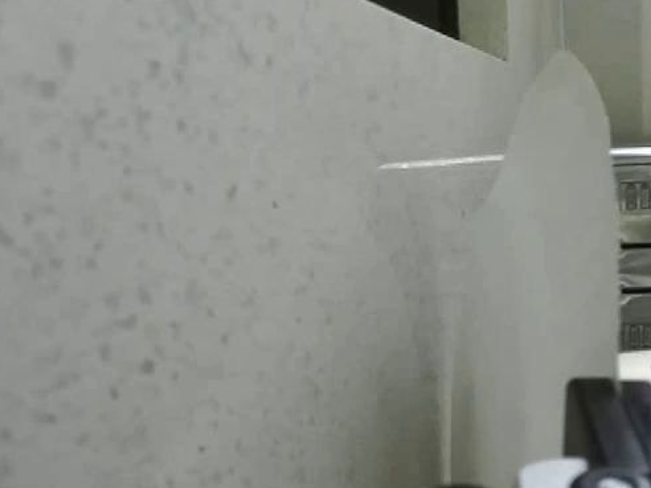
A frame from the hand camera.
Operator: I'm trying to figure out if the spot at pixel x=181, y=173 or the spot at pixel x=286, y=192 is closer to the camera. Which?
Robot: The spot at pixel x=181, y=173
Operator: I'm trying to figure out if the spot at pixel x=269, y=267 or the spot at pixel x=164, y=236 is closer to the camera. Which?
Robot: The spot at pixel x=164, y=236
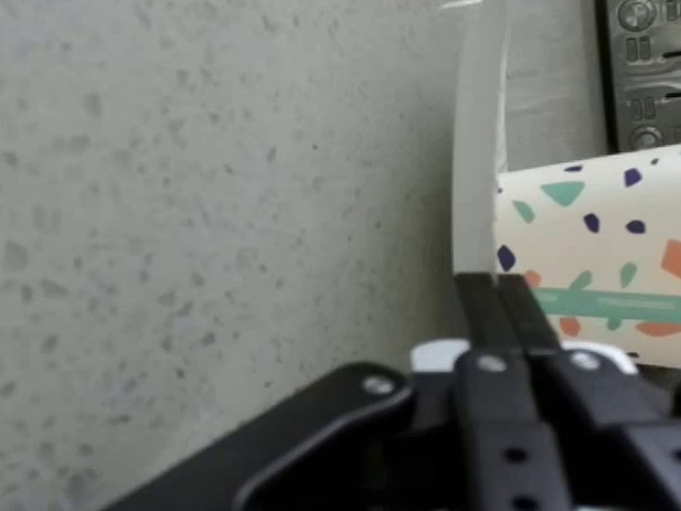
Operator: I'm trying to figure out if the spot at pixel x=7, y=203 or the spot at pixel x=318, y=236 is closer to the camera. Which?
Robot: The spot at pixel x=7, y=203
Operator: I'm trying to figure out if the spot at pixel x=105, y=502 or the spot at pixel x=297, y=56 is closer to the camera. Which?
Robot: The spot at pixel x=105, y=502
